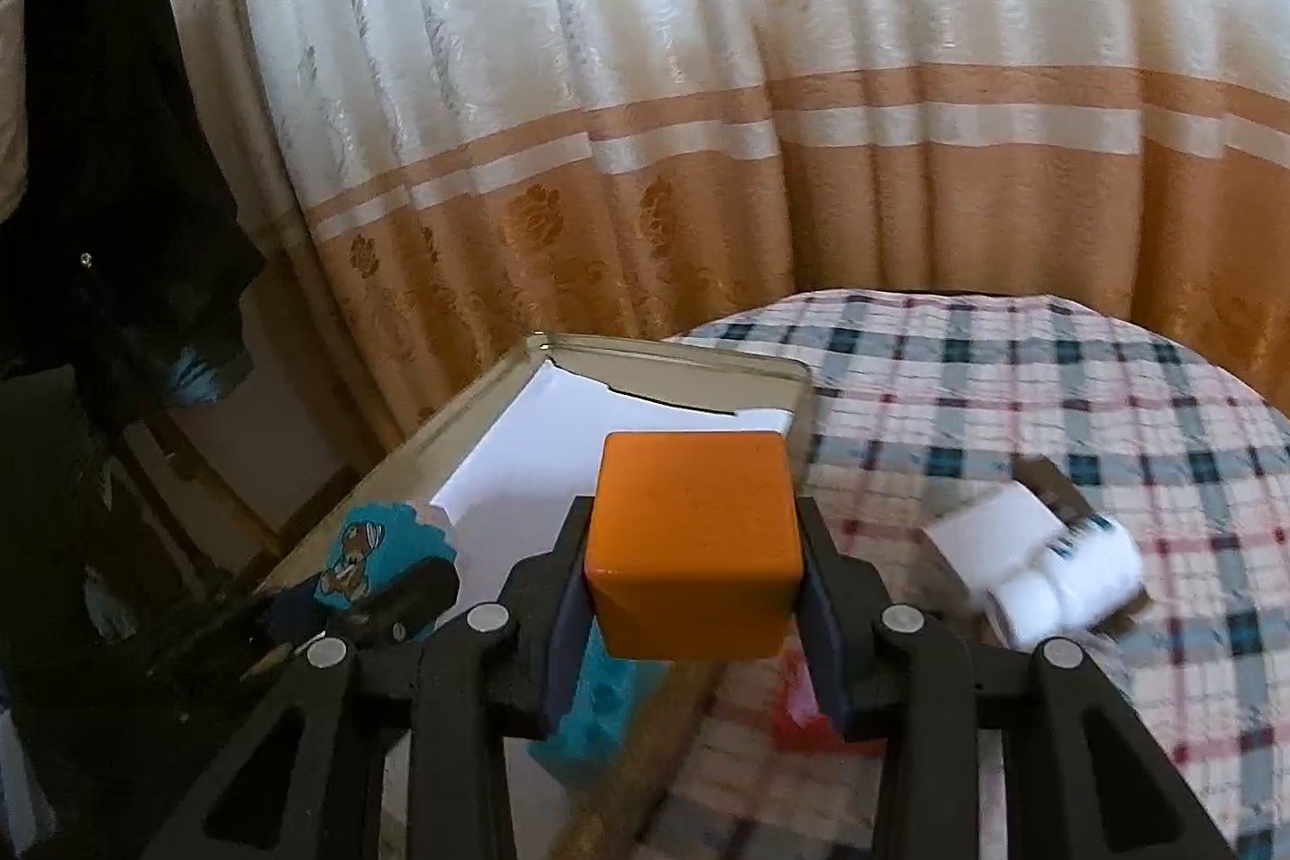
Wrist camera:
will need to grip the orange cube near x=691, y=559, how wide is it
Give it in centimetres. 3.9 centimetres, roughly.
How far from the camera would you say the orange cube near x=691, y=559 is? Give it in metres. About 0.094 metres from the camera.
